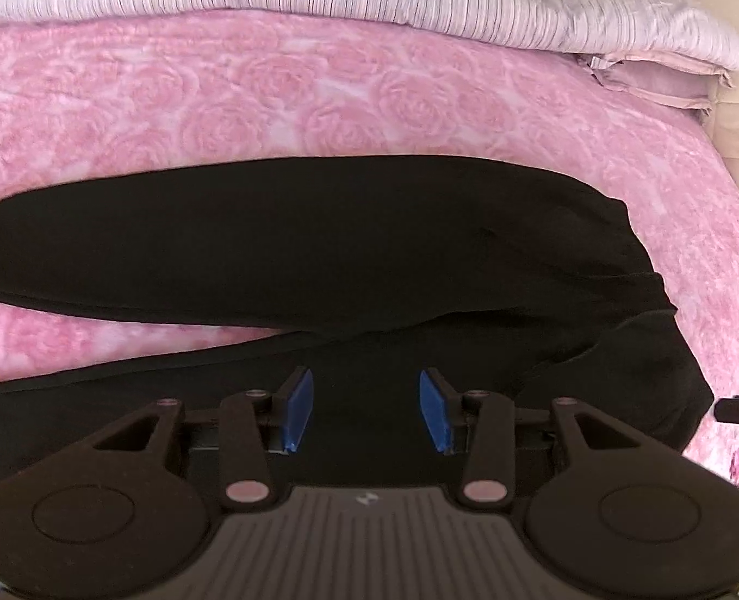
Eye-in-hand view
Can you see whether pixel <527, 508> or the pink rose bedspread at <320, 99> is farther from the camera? the pink rose bedspread at <320, 99>
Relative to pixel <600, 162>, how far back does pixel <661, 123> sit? 11.7 cm
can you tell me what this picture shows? a robot gripper is over a bed where a dark piece of clothing with long legs is laid out on a rose-patterned cover.
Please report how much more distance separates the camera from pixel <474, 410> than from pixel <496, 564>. 5.3 cm
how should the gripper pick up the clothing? pinch a fold of the fabric and lift gently
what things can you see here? a pair of black trousers, a floral bedspread, some pale bedding along the top edge and the gripper's own jaws.
